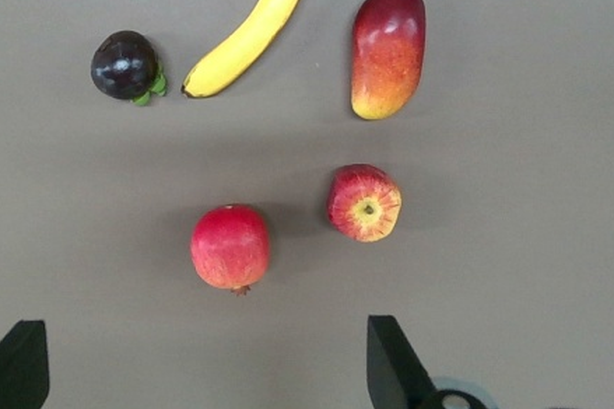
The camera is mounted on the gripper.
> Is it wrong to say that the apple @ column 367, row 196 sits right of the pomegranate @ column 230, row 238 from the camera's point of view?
no
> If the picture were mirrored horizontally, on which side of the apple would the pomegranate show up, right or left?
right
